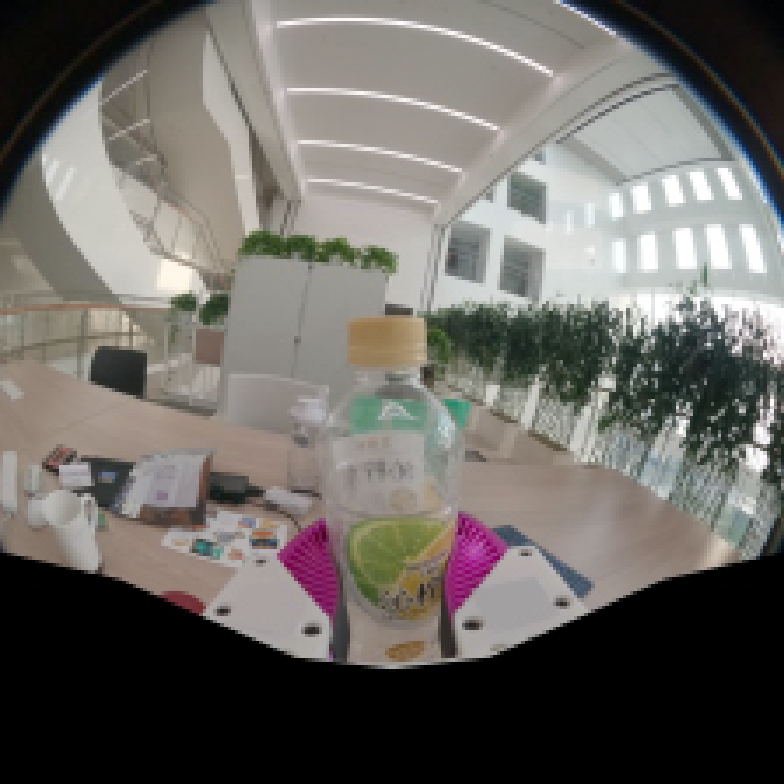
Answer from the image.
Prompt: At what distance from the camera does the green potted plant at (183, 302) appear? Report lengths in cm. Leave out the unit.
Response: 269.3

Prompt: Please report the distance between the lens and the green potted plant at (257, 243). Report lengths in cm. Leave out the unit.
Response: 270.7

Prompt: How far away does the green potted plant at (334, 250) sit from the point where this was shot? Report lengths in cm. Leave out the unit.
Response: 291.5

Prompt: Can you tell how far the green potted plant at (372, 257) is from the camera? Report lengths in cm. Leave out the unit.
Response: 303.0

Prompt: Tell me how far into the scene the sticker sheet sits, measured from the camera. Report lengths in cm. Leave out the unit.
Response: 42.1

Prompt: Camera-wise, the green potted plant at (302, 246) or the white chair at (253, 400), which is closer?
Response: white chair

